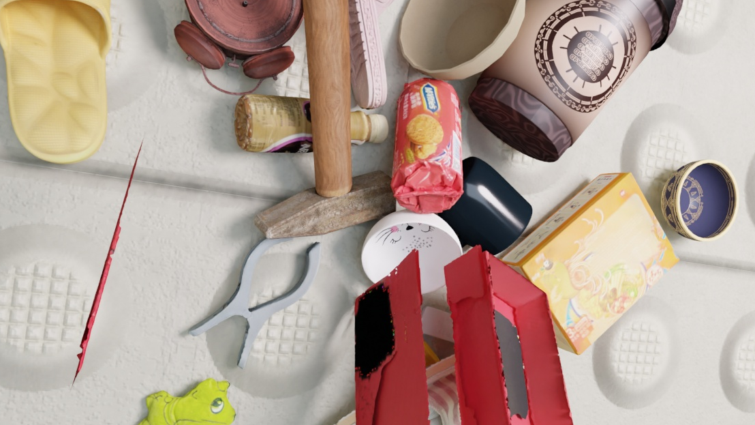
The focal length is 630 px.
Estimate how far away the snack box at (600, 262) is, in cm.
81.1
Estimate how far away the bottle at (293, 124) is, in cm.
68.3
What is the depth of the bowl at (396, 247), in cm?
71.9
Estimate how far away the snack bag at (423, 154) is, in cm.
69.4
